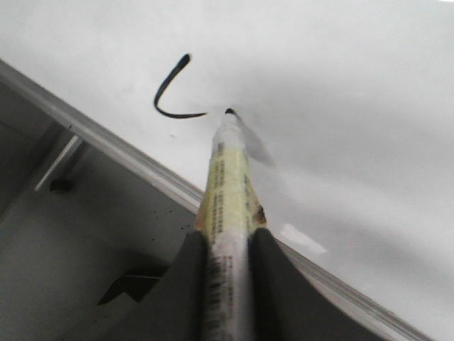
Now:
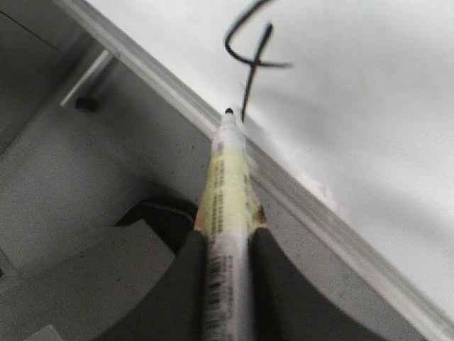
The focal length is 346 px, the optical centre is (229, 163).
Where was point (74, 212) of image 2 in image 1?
[54, 298]
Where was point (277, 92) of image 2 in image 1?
[200, 137]
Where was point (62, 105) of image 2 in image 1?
[36, 190]
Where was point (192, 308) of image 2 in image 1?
on the gripper
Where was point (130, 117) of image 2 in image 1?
[106, 192]
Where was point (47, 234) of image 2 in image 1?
[27, 326]
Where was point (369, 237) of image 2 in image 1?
[297, 247]
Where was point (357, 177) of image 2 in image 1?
[274, 196]
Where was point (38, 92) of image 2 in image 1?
[13, 180]
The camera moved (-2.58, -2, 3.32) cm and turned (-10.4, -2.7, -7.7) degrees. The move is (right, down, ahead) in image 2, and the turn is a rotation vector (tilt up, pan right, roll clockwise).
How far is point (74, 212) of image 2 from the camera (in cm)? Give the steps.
In image 1: (54, 298)
Lens distortion: small
With the camera's turn undone = (54, 298) rotated by (10.4, 2.7, 7.7) degrees = (70, 206)
Shift in y = 206 - 212 = -6 px, too small to triangulate
Estimated depth ~ 116.8 cm
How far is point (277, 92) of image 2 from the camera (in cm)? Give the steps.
In image 1: (200, 137)
Lens distortion: small
With the camera's turn undone = (200, 137) rotated by (10.4, 2.7, 7.7) degrees = (224, 70)
Shift in x = 224 - 277 = -53 px
Pixels from centre = 224 - 229 = -5 px
Depth = (focal length * move right - pixels from centre * move ahead) / shift = (346 * (-2.58) - (-5) * 3.32) / (-53) = (-892.68 - (-16.6)) / (-53) = -876.08 / (-53) = 16.5 cm
